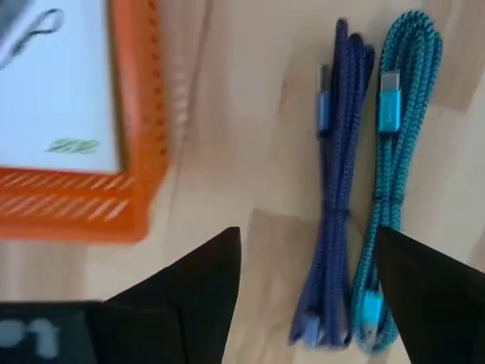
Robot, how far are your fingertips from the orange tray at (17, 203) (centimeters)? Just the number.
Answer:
13.7
